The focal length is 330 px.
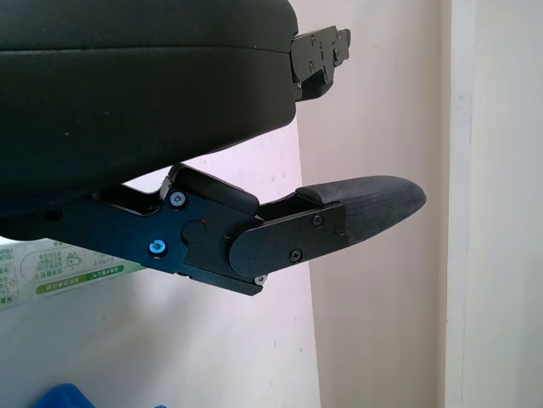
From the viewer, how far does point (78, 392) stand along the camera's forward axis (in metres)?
0.179

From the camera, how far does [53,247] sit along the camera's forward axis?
5.97 inches

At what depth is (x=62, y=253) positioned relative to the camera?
0.509ft

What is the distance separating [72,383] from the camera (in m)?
0.182

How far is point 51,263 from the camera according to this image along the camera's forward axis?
0.151 m

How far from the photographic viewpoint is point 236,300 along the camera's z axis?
0.363 m

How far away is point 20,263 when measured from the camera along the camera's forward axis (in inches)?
5.49
